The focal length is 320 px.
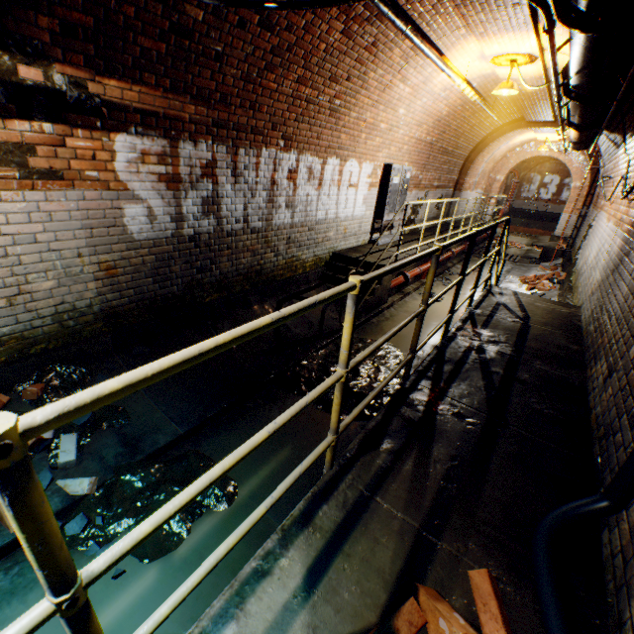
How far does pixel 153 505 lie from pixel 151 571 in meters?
0.47

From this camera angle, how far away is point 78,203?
3.13 metres

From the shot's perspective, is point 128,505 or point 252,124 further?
point 252,124

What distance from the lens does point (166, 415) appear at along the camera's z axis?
3.41 meters

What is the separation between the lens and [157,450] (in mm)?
3049

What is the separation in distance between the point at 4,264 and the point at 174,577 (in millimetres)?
2986

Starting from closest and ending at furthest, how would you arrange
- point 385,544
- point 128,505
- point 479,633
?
point 479,633
point 385,544
point 128,505

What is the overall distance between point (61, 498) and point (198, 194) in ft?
11.4

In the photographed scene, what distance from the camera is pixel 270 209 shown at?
5.22 meters

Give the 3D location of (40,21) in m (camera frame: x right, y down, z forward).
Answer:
(-2.11, -2.25, 2.41)

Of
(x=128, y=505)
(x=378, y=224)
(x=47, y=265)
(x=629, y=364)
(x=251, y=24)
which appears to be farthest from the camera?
(x=378, y=224)

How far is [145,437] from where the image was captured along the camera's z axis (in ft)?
10.3

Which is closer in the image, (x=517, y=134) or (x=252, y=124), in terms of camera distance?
(x=252, y=124)

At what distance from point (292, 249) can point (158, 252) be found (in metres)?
2.60

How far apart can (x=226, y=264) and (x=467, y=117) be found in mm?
8621

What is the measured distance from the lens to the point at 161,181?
12.1 ft

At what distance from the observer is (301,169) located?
546 centimetres

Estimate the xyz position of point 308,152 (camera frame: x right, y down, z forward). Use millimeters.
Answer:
(-144, -2819, 5418)

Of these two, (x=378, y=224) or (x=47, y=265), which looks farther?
(x=378, y=224)

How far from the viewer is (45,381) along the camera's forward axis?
124 inches

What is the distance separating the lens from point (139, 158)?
341 cm

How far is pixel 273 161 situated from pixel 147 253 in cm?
239

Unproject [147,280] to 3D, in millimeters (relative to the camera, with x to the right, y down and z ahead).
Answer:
(-2114, -450, 3945)
